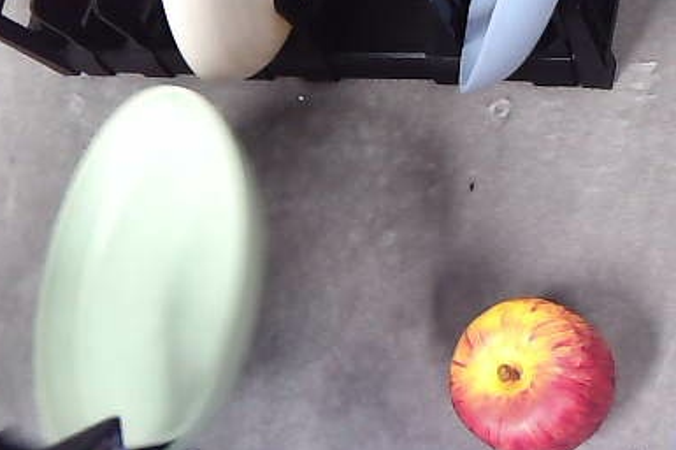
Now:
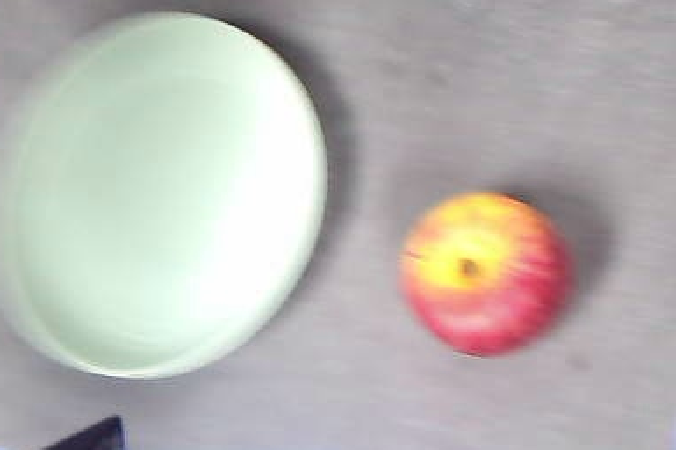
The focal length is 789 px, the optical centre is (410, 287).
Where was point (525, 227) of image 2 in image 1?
[561, 329]
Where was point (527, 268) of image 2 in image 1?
[565, 370]
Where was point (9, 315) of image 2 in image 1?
hidden
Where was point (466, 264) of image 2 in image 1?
[505, 370]
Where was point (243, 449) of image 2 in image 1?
out of view
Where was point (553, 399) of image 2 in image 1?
out of view
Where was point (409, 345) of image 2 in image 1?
[462, 446]
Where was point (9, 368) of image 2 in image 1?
out of view
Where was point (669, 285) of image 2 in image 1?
out of view
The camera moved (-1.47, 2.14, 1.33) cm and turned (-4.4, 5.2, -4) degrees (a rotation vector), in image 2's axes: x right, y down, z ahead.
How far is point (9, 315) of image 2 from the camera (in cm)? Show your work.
Match in image 1: hidden, so can't triangulate
Depth by eye ≈ 47.1 cm
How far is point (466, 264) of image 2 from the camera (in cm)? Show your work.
Match in image 1: (505, 370)
Lens distortion: small
Corrected for the turn = (505, 370) rotated by (4.4, -5.2, 4) degrees = (429, 313)
Parallax in y = 313 − 264 = 49 px
Pixels from centre = 313 − 287 = 26 px
Depth = (focal length × move down − pixels from centre × move ahead) / parallax = (789 × 2.14 − 26 × 1.33) / 49 = (1688.46 − 34.58) / 49 = 1653.88 / 49 = 33.8 cm
